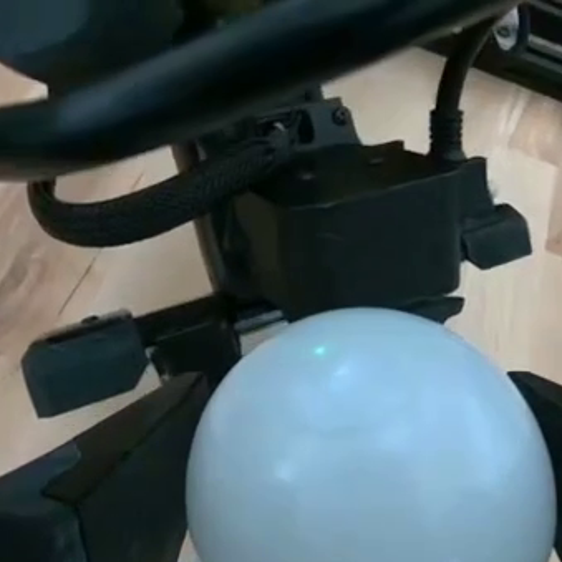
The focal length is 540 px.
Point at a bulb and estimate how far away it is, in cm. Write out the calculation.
Location: (373, 491)
Edge pixels: (191, 452), (546, 452)
Size in pixels = 546 - 191 = 355 px
Physical size ≈ 5.9 cm
Depth = focal length × physical size / size in pixels = 540 × 5.9 / 355 = 9.0 cm
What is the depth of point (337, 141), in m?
0.157
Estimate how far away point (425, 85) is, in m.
0.342
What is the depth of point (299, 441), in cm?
8.5
